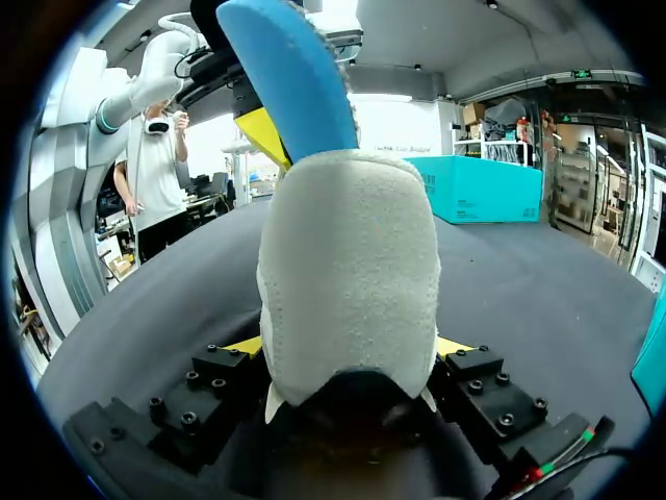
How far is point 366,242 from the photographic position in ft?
0.197

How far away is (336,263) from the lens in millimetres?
60

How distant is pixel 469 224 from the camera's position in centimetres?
40.1

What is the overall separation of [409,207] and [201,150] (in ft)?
18.876

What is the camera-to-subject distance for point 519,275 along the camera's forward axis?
0.205 metres

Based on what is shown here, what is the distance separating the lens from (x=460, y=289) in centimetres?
19.9

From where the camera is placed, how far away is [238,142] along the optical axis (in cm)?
158.3

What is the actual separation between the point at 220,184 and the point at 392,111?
4052mm

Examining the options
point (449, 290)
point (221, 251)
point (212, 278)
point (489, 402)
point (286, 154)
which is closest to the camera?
point (489, 402)

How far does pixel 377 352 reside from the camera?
0.060 m

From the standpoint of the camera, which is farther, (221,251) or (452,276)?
(221,251)

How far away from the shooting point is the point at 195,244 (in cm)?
40.1

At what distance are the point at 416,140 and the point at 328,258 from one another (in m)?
5.247

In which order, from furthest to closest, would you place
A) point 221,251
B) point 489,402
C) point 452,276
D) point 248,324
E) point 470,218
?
point 470,218, point 221,251, point 452,276, point 248,324, point 489,402

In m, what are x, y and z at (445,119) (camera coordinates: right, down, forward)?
(2.287, -3.248, 4.083)

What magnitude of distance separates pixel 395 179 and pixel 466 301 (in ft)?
0.541

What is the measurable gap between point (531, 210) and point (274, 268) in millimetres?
610

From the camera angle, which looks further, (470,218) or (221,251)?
(470,218)

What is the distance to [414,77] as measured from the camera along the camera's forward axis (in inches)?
144.67

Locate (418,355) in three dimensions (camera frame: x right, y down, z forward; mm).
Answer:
(22, 32, 62)

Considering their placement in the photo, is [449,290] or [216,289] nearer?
[449,290]

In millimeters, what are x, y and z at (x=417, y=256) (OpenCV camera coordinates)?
(20, 0, 63)

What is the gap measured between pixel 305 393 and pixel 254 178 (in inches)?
192.93
